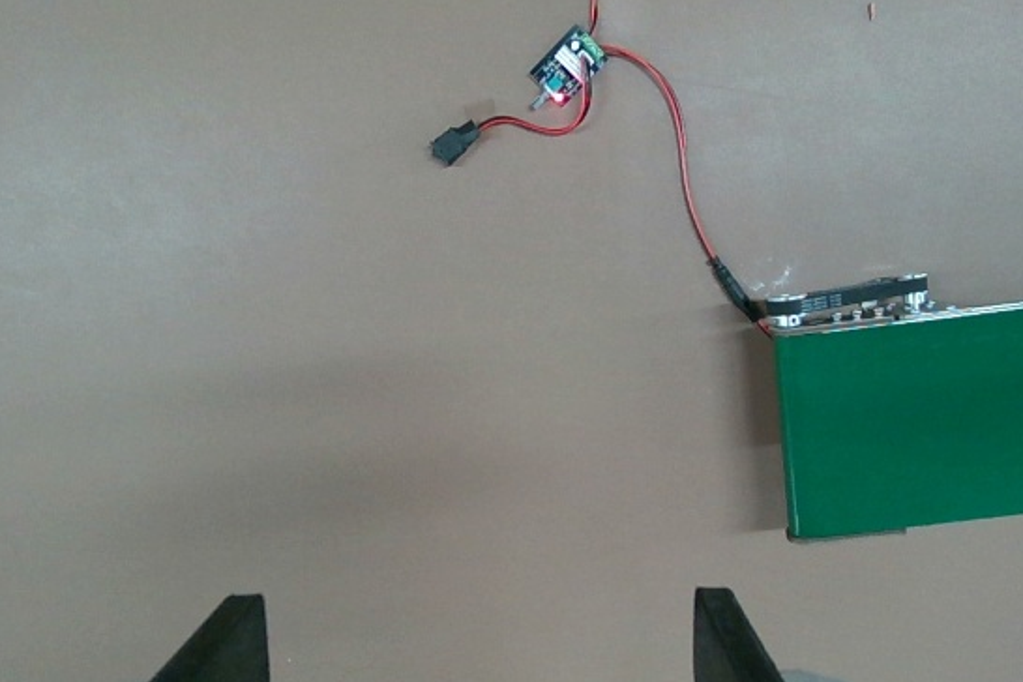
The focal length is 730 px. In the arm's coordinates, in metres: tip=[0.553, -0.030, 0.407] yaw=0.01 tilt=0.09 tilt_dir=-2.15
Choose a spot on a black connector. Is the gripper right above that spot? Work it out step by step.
Black connector: at (456, 139)
Going straight down, the gripper lands at: (543, 327)
Gap right in the image ~ -0.063 m
Gap up in the image ~ 0.146 m
Image right, in the arm's axes = (cos(yaw), sin(yaw)) = (cos(0.01), sin(0.01)) = (1.000, 0.010)
Image up, in the arm's axes = (-sin(yaw), cos(yaw)) = (-0.010, 1.000)
Move = gap right * image right + gap up * image up = -0.063 * (1.000, 0.010) + 0.146 * (-0.010, 1.000) = (-0.064, 0.145) m
New position = tip + move = (0.553, -0.030) + (-0.064, 0.145) = (0.489, 0.115) m
Length of the move = sqrt((-0.064)**2 + 0.145**2) = 0.158 m
Lined up (within 0.02 m)? 0.158 >= 0.02, so no
